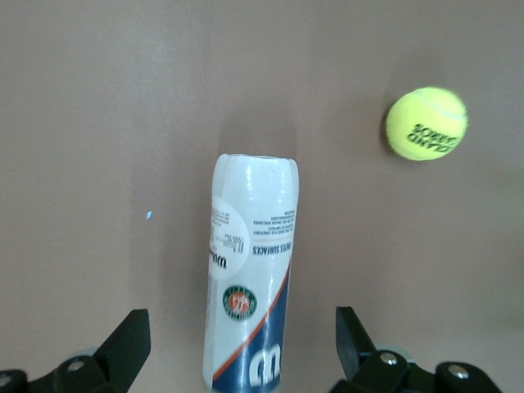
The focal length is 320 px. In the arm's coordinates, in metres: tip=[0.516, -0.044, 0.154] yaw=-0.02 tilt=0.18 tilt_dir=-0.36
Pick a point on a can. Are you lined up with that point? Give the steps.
Can: at (255, 188)
Going straight down, the gripper lands at: (229, 253)
Gap right in the image ~ 0.021 m
Gap up in the image ~ 0.051 m
Image right, in the arm's axes = (cos(yaw), sin(yaw)) = (cos(-0.02), sin(-0.02)) = (1.000, -0.020)
Image up, in the arm's axes = (-sin(yaw), cos(yaw)) = (0.020, 1.000)
Move = gap right * image right + gap up * image up = 0.021 * (1.000, -0.020) + 0.051 * (0.020, 1.000) = (0.022, 0.051) m
Target = tip + move = (0.516, -0.044) + (0.022, 0.051) = (0.538, 0.007) m
Distance to move = sqrt(0.022**2 + 0.051**2) = 0.056 m
Lined up (within 0.02 m)? 0.056 >= 0.02, so no
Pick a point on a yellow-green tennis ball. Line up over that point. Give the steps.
Yellow-green tennis ball: at (426, 123)
Going straight down, the gripper lands at: (229, 253)
Gap right in the image ~ 0.175 m
Gap up in the image ~ 0.103 m
Image right, in the arm's axes = (cos(yaw), sin(yaw)) = (cos(-0.02), sin(-0.02)) = (1.000, -0.020)
Image up, in the arm's axes = (-sin(yaw), cos(yaw)) = (0.020, 1.000)
Move = gap right * image right + gap up * image up = 0.175 * (1.000, -0.020) + 0.103 * (0.020, 1.000) = (0.177, 0.099) m
Target = tip + move = (0.516, -0.044) + (0.177, 0.099) = (0.693, 0.055) m
Distance to move = sqrt(0.177**2 + 0.099**2) = 0.203 m
Lined up before the move (within 0.02 m)? 0.203 >= 0.02, so no
